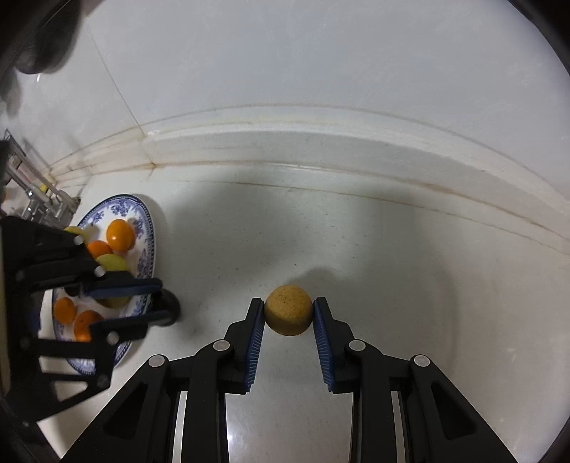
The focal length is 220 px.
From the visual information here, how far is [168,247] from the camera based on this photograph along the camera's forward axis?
0.19m

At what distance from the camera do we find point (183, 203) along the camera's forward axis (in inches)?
8.26

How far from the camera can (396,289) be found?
15.0 cm

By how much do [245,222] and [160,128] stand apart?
169 millimetres

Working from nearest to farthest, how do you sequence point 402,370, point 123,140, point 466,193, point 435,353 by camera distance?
point 402,370, point 435,353, point 466,193, point 123,140

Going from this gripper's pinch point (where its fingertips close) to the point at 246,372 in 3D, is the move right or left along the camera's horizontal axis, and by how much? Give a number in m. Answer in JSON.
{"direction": "left", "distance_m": 0.017}

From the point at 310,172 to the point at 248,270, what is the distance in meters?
0.11

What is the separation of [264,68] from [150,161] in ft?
0.67

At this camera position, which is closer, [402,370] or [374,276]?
[402,370]

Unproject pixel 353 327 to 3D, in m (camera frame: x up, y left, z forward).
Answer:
(-0.058, -0.046, 0.142)

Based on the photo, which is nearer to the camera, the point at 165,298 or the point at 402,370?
the point at 402,370

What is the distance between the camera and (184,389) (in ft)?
0.20

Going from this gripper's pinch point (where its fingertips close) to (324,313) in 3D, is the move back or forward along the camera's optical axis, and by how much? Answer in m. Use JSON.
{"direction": "back", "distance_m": 0.028}

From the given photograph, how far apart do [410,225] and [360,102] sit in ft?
0.38

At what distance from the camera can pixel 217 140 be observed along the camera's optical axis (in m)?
0.20

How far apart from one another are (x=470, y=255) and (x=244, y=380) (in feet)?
0.68

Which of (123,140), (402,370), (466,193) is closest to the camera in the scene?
(402,370)

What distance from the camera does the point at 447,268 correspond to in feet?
0.49

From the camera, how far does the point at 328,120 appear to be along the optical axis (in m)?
0.17

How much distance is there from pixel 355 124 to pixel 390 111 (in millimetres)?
35

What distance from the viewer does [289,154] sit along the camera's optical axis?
20.1 cm

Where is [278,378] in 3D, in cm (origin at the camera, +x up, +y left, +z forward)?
(-9.2, 0.7, 13.1)

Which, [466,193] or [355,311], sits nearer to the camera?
[355,311]

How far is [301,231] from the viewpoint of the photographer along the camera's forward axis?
0.590 ft

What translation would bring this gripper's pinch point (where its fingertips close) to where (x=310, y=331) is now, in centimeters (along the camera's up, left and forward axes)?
(-2.4, -1.4, 1.5)

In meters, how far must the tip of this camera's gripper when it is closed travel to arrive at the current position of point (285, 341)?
0.03

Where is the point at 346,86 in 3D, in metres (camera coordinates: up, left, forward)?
(0.126, -0.046, 0.136)
